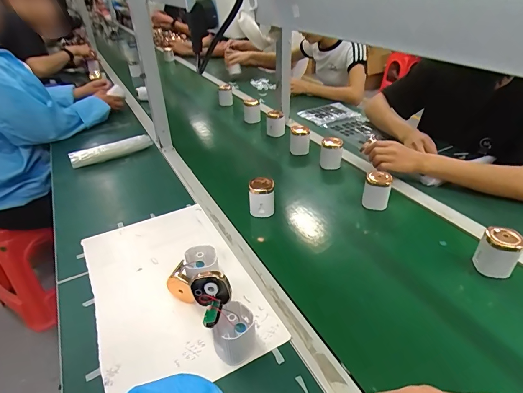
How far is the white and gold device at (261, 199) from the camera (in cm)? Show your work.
Edges: (261, 177), (261, 217)
Actual span ≈ 9.2 cm
Span in pixels = 217 - 177 = 40 px
Focal length ≈ 330 px
Depth = focal length * actual span / span in pixels = 330 * 9.2 / 40 = 75.9 cm
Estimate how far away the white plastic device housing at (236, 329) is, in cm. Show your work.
Edges: (230, 300), (236, 365)
Actual span ≈ 9.0 cm
Span in pixels = sqrt((236 - 230)^2 + (365 - 300)^2) = 65 px
Depth = focal length * actual span / span in pixels = 330 * 9.0 / 65 = 45.7 cm
